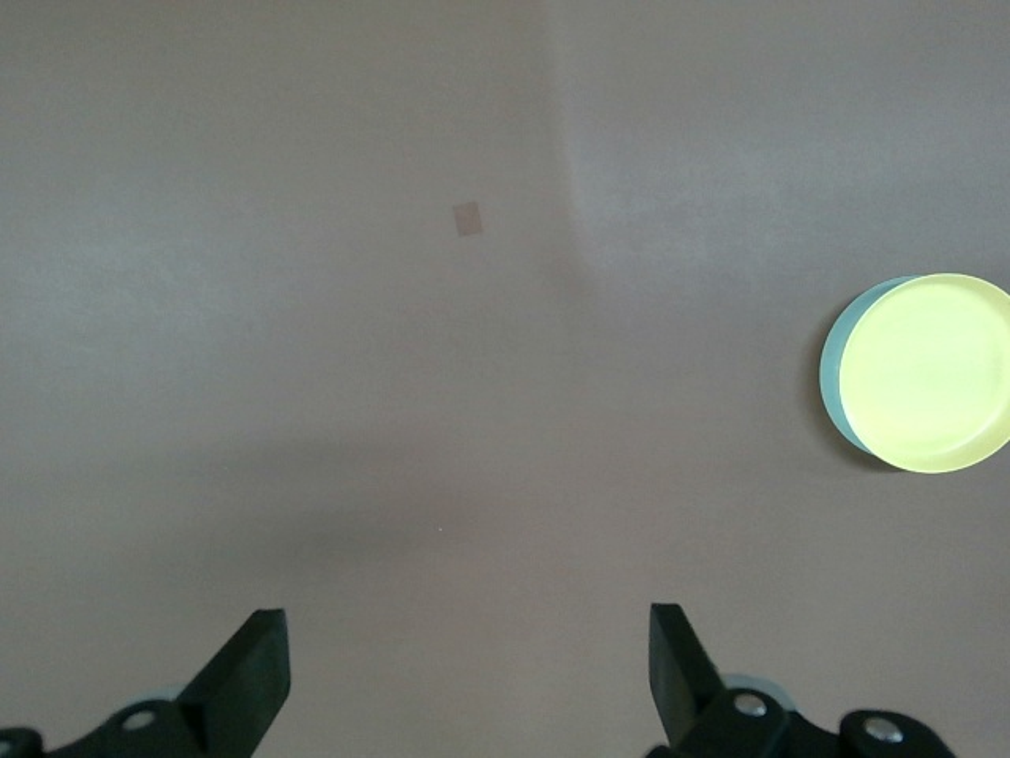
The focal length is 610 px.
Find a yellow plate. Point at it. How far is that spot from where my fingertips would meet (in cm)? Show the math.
Where the fingertips would meet: at (471, 617), depth ~ 16.4 cm
Yellow plate: at (923, 375), depth ~ 57.9 cm
Forward = object depth - fingertip depth = 57.9 - 16.4 = 41.5 cm
Right of the fingertips ~ 40.6 cm
Down from the fingertips ~ -7.3 cm
Straight-line distance = sqrt(forward**2 + right**2 + down**2) = sqrt(41.5**2 + 40.6**2 + (-7.3)**2) = 58.5 cm
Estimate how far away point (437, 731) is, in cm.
64.3
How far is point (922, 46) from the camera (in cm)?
55.5
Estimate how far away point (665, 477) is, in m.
0.607
